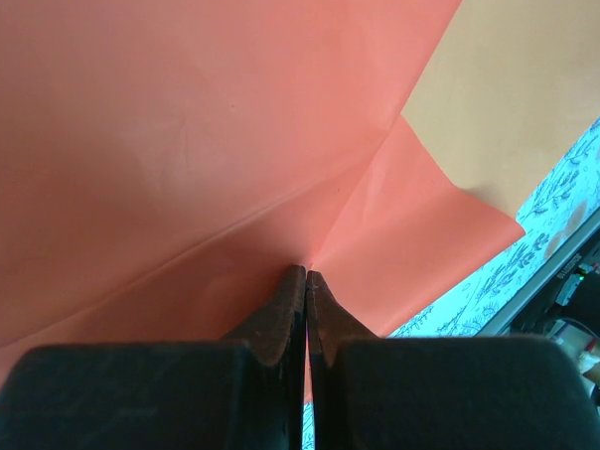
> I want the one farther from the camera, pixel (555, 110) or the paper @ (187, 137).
pixel (555, 110)
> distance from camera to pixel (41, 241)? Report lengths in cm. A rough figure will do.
about 9 centimeters
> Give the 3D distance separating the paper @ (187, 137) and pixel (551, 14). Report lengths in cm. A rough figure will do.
about 20 centimeters
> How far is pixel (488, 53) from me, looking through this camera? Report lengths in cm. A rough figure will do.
about 17 centimeters
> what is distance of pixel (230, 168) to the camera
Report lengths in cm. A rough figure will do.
about 12 centimeters
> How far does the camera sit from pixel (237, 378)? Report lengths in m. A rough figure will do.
about 0.03 meters
